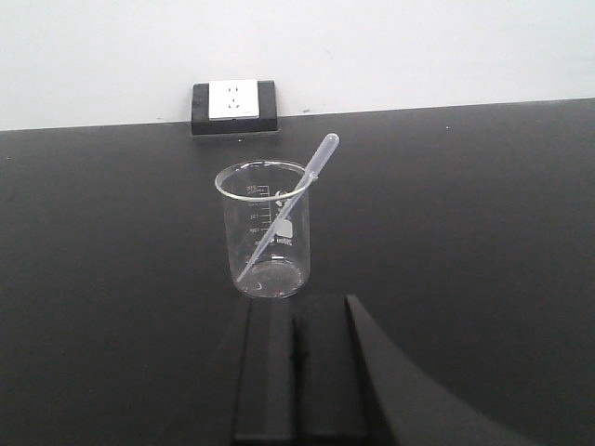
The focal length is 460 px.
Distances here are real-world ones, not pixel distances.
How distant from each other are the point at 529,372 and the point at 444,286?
0.096 meters

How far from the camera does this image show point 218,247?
1.487ft

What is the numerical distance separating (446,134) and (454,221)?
0.292m

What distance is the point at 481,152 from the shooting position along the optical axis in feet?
2.132

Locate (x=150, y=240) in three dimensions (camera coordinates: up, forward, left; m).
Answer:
(-0.033, 0.472, 0.151)

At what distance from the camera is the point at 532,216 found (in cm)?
48.0

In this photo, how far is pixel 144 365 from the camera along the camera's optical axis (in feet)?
1.045

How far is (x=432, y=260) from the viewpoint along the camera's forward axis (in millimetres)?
417

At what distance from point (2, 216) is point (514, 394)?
1.804 ft

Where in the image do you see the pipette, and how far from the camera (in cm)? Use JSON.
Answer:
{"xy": [284, 212], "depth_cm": 34.4}

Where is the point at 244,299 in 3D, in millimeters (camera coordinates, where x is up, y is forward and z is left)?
(-76, 378, 44)

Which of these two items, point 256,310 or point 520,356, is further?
point 520,356

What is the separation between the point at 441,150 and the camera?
26.30 inches

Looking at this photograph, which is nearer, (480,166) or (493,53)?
(480,166)

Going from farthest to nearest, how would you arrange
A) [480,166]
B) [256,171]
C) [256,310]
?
[480,166] > [256,171] > [256,310]

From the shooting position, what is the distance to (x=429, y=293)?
0.376 m

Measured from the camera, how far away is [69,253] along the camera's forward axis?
17.98 inches

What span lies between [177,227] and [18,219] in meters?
0.193

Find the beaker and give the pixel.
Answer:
(230, 229)
